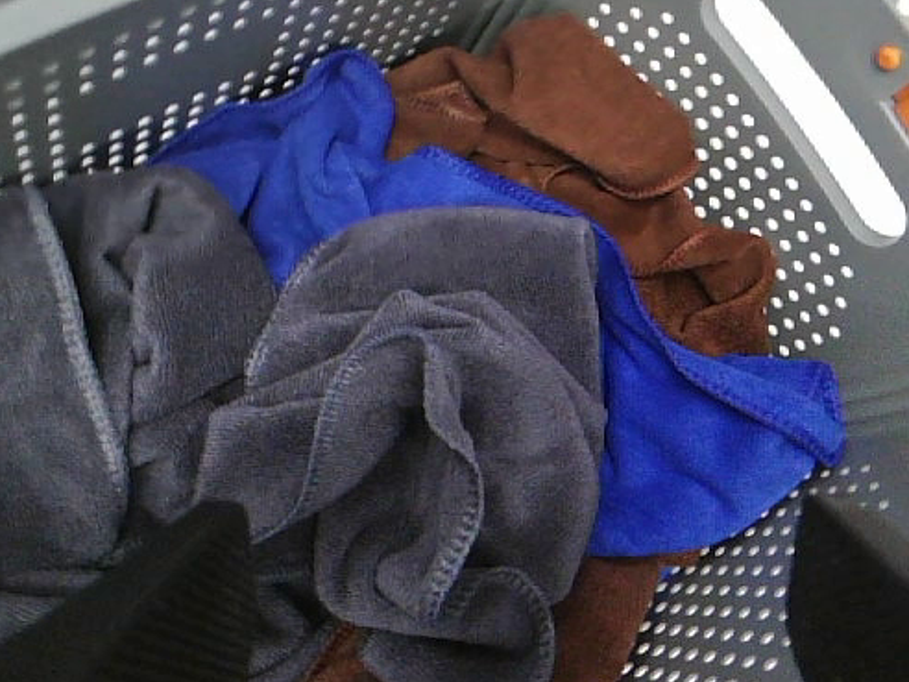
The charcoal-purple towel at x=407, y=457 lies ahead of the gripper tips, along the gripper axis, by 6.0 in.
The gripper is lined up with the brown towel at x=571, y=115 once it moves 1.0 in to the right and 0.8 in up.
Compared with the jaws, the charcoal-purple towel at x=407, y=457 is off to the left.
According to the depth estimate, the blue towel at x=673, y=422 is 14.1 in from the camera.
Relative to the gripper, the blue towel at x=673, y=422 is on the right.
